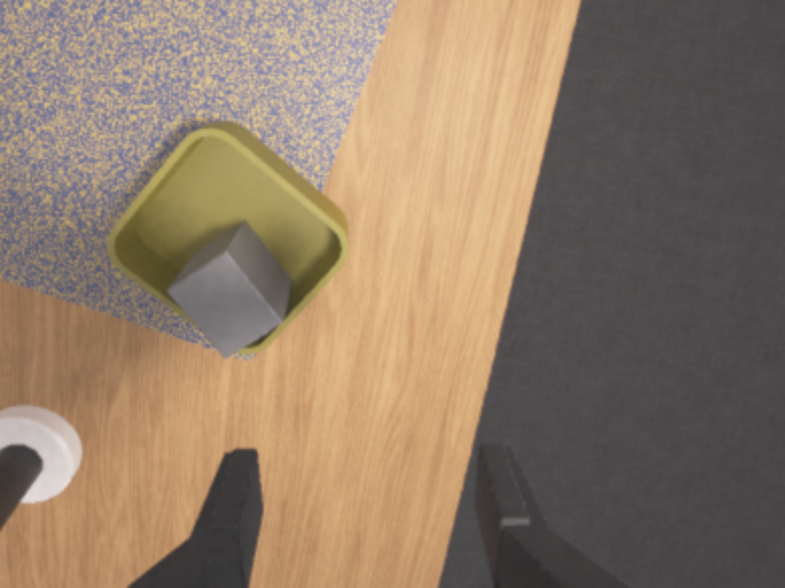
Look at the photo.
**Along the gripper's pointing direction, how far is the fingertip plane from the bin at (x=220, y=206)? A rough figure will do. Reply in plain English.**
304mm from the fingertips.

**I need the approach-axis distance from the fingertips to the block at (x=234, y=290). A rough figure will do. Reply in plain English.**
222mm from the fingertips.

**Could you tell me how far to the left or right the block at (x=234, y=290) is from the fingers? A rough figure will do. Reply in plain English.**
It's 89mm left.

